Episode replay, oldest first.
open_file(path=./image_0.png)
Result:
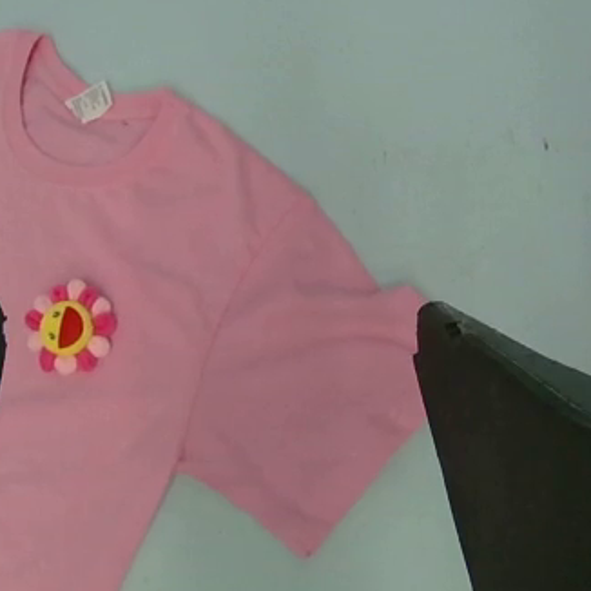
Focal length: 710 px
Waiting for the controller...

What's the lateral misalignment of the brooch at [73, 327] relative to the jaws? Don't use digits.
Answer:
Ten centimetres left.
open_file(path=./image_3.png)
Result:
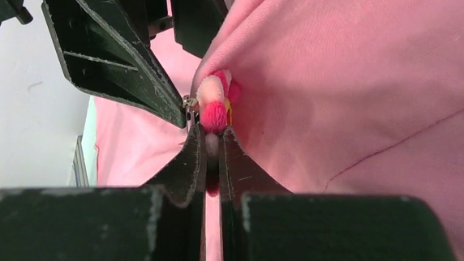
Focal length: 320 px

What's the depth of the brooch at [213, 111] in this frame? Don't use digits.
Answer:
Fourteen centimetres.
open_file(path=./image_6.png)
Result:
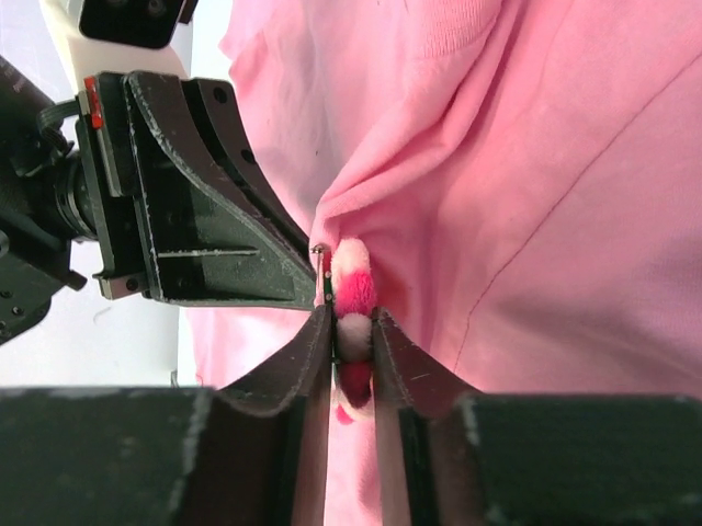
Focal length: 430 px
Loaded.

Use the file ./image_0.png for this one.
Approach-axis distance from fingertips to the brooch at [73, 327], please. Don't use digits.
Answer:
Twenty centimetres.
